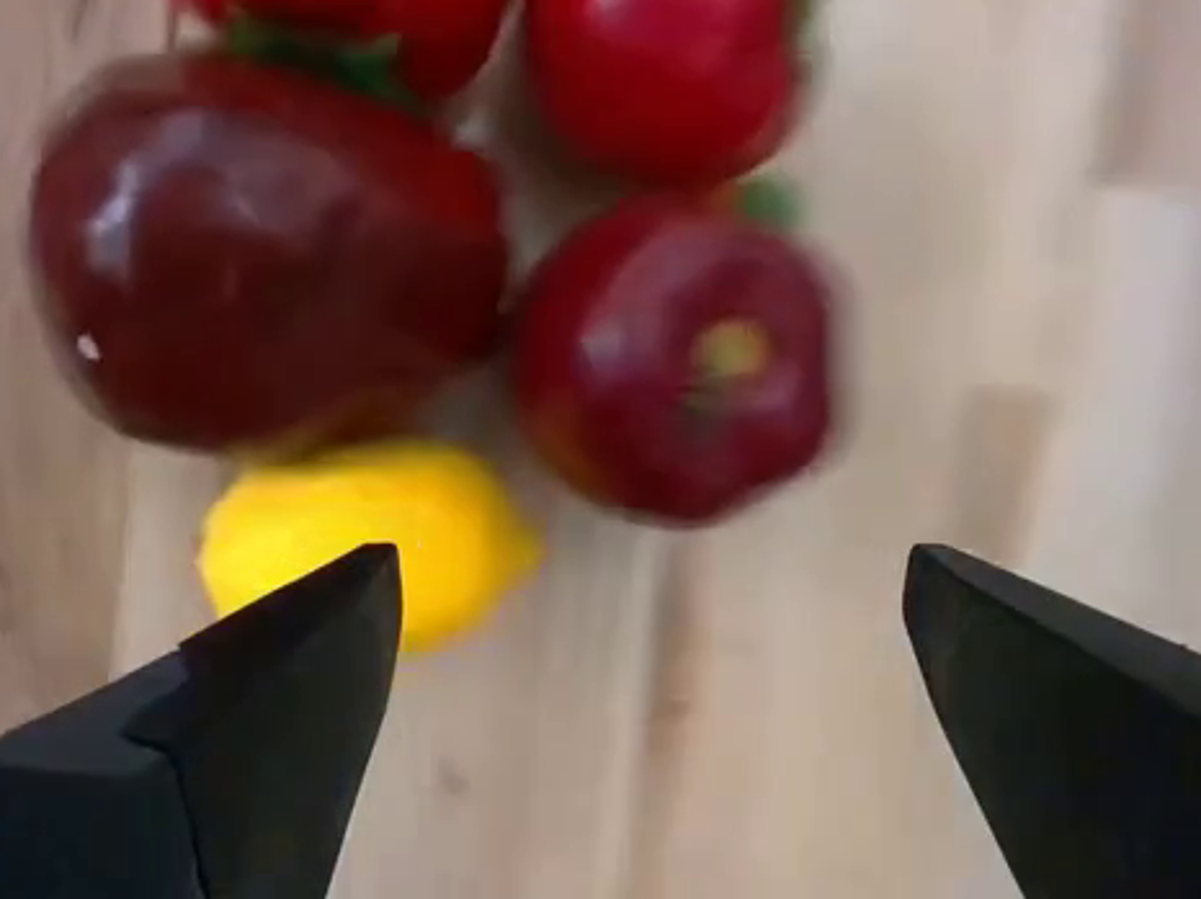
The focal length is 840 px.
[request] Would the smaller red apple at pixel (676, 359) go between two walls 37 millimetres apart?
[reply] Nope.
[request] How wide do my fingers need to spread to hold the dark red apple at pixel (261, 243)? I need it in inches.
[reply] 3.1 inches.
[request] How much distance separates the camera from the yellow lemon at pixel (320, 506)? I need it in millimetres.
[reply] 158 millimetres.
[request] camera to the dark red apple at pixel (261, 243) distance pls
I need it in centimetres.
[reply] 13.2 centimetres.
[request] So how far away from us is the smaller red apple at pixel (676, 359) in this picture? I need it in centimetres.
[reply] 14.9 centimetres.
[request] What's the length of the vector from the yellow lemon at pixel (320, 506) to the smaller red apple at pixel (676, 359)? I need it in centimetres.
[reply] 7.2 centimetres.
